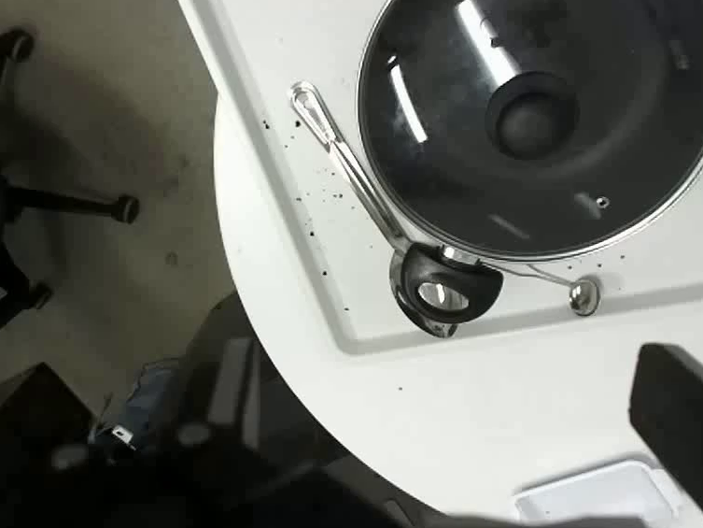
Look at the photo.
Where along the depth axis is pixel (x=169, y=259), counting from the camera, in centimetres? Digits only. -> 169.9
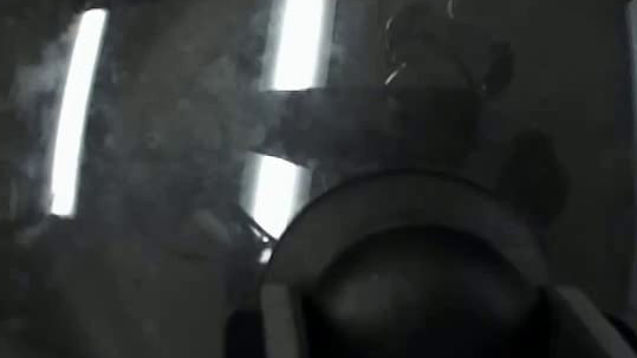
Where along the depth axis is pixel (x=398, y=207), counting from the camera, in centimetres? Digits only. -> 17.0
